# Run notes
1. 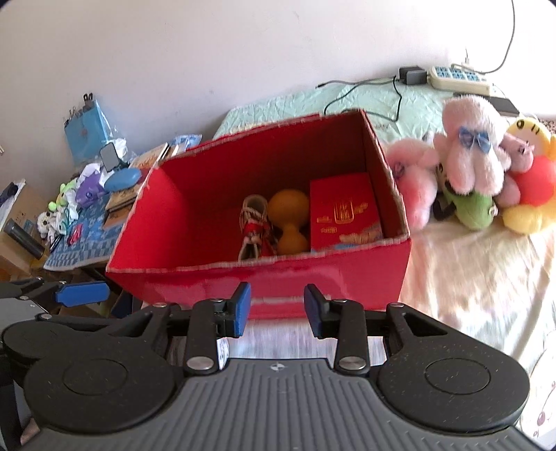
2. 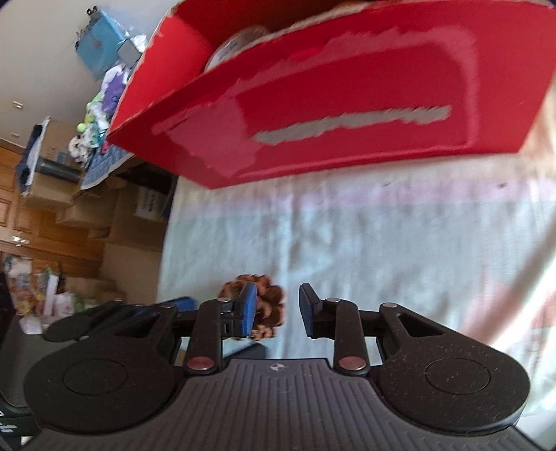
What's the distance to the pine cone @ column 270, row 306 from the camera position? 7.2 inches.
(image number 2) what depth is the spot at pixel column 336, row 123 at 5.5 inches.
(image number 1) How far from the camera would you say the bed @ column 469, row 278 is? 9.4 inches.
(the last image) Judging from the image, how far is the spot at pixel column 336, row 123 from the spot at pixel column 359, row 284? 4.3 inches.
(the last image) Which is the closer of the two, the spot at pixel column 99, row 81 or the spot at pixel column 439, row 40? The spot at pixel column 439, row 40.
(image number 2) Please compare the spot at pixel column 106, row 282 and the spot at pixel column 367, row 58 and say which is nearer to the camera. The spot at pixel column 367, row 58.
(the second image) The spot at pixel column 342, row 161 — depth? 7.4 inches.
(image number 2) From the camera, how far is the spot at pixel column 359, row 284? 6.8 inches.
